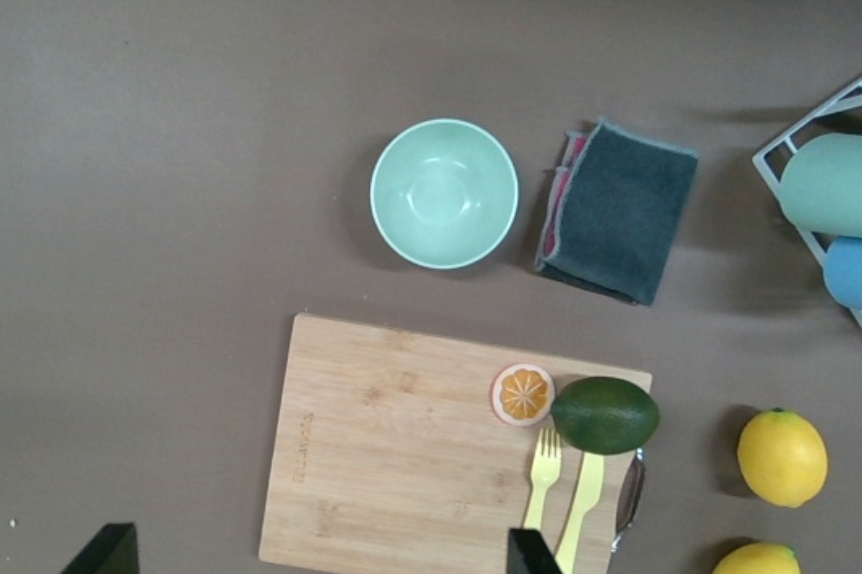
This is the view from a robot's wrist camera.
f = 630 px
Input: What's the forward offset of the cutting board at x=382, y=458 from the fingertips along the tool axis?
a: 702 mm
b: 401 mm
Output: b
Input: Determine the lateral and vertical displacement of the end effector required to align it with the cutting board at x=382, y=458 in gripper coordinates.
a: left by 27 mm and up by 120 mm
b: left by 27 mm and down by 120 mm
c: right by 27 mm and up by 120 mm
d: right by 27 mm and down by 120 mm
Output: d
